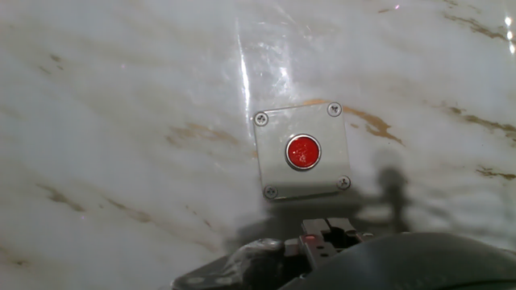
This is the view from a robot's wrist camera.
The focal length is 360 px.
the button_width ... 1.0 in.
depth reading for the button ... 11.4 in.
